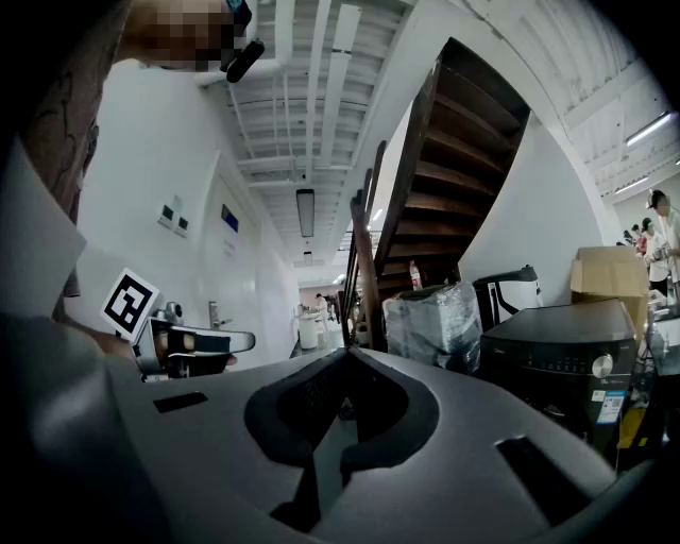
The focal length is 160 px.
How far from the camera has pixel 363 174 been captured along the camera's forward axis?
158.5cm

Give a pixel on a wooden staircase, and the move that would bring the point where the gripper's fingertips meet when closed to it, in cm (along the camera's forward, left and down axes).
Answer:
(446,181), offset (101.9, -83.0, -81.7)

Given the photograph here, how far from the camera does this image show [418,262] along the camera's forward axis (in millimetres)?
1932

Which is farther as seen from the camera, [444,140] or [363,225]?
[363,225]

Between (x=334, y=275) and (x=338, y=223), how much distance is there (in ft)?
7.131

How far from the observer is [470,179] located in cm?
120.7

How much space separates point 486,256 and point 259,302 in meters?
2.708

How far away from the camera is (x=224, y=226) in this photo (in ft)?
3.312

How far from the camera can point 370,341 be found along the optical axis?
1.734m

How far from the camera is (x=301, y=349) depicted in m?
3.541

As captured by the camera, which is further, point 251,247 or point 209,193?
point 251,247

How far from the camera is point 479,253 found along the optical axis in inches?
66.05

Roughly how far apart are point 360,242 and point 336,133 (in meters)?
1.193

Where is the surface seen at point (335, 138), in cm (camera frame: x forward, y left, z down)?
(131.7, 13.3, -131.4)

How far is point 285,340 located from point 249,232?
2.100m

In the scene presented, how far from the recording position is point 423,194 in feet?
4.230

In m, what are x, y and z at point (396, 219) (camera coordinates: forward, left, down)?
(1.300, -0.409, -0.446)

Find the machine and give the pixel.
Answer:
(562, 356)
